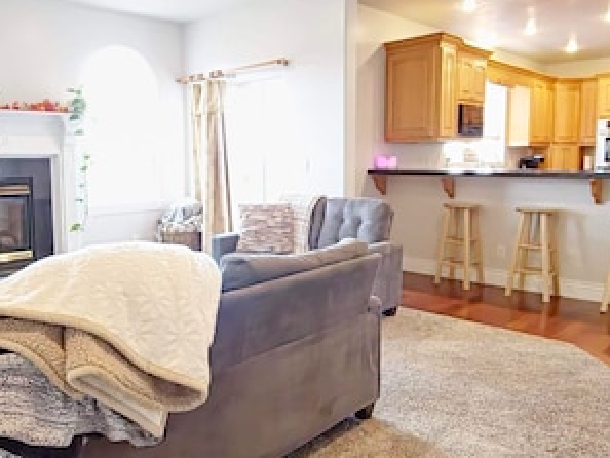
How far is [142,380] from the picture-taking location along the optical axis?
4.10ft

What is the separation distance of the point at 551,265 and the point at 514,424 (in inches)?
100

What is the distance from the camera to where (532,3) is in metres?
5.55

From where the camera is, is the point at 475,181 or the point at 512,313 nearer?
the point at 512,313

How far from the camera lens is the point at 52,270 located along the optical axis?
1263 mm

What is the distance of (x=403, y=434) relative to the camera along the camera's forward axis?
2.37 m

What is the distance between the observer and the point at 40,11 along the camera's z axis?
4.70 m

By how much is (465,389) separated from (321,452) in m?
0.99

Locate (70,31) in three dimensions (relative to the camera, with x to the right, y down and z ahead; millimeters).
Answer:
(-2334, -1947, 4963)

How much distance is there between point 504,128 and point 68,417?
764cm

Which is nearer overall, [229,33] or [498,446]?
[498,446]

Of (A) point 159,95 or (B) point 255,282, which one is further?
(A) point 159,95

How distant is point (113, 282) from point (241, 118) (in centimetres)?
453

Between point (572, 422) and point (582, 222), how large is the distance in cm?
255

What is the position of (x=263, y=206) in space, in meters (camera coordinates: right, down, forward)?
(-0.39, -0.20, 4.52)

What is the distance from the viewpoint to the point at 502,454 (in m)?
2.26

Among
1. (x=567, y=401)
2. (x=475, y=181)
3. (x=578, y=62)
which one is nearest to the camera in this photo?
(x=567, y=401)

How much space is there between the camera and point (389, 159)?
554 centimetres

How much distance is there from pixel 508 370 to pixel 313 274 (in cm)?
166

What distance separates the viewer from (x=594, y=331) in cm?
387

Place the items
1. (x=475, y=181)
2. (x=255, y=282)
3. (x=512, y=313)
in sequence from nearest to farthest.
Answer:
(x=255, y=282), (x=512, y=313), (x=475, y=181)

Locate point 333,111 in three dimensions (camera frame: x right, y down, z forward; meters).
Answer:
(0.21, -1.05, 4.80)

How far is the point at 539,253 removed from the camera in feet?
16.1
